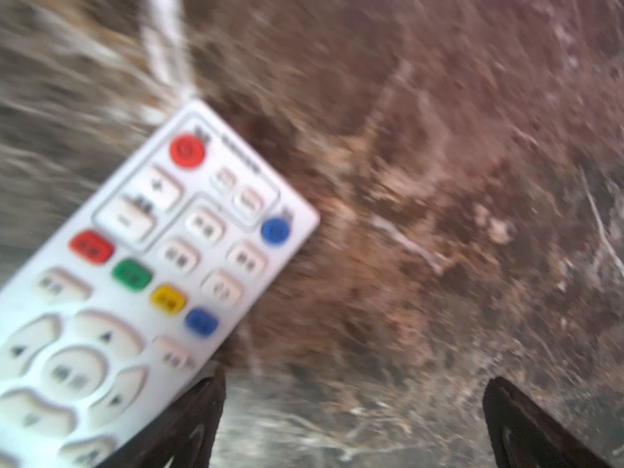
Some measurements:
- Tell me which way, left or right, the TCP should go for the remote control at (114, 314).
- Left
